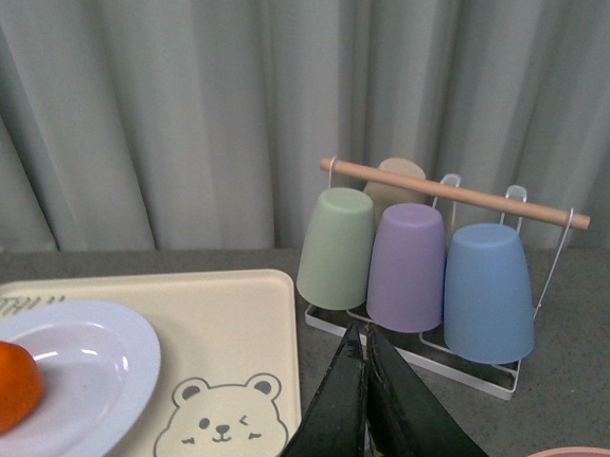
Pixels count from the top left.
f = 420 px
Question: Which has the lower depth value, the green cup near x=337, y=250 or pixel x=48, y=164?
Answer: the green cup near x=337, y=250

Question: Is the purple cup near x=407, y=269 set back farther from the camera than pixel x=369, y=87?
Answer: no

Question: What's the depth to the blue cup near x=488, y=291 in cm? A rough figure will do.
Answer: 33 cm

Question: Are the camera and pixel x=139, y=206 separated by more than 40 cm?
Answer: yes

